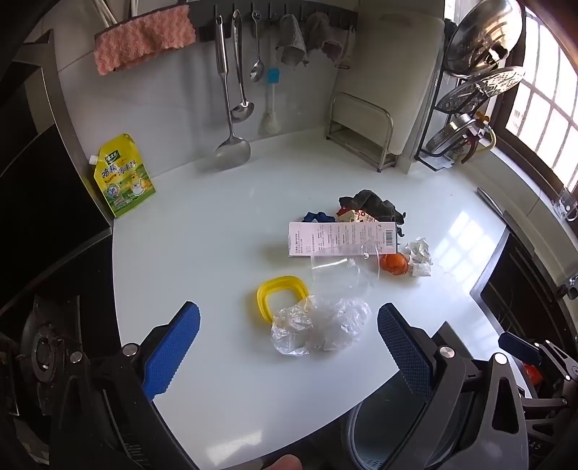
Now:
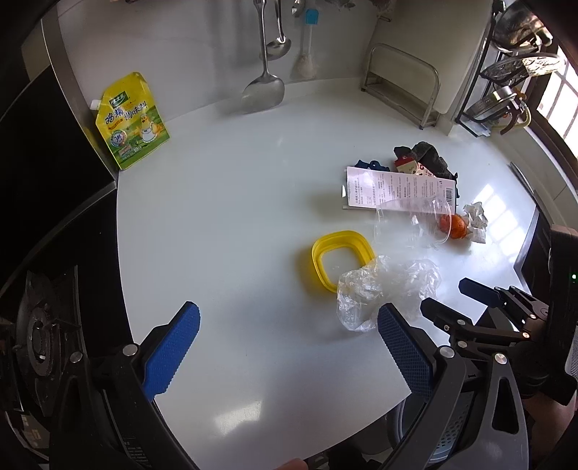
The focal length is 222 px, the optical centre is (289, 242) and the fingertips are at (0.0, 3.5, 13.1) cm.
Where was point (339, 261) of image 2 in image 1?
[282, 300]
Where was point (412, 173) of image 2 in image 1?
[351, 221]
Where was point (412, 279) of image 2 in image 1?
[338, 314]
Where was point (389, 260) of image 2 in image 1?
[319, 299]
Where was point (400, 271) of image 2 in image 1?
[327, 307]
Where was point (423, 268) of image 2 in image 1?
[350, 304]
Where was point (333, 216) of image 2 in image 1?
[280, 263]
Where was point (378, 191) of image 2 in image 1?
[317, 240]
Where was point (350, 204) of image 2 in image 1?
[290, 254]
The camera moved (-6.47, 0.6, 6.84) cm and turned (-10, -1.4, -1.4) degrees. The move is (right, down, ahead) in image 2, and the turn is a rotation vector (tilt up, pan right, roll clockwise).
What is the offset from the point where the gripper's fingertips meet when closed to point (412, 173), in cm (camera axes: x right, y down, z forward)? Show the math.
Same point in image 1: (351, 221)
Lens distortion: too large to triangulate
Depth: about 27.0 cm
Right of the camera: about 17.6 cm
Down from the camera: about -9.7 cm
From the fingertips = (right, down, depth) - fingertips = (17.6, -9.7, 27.0) - (0.0, 3.5, 13.1) = (17.6, -13.2, 13.9) cm
Between the fingers? no
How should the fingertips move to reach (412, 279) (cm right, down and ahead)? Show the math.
Same point in image 1: (338, 314)
Lens distortion: too large to triangulate
Depth: about 21.3 cm
Right of the camera: about 13.4 cm
Down from the camera: about 4.1 cm
From the fingertips = (right, down, depth) - fingertips = (13.4, 4.1, 21.3) - (0.0, 3.5, 13.1) = (13.4, 0.6, 8.2) cm
Between the fingers? no
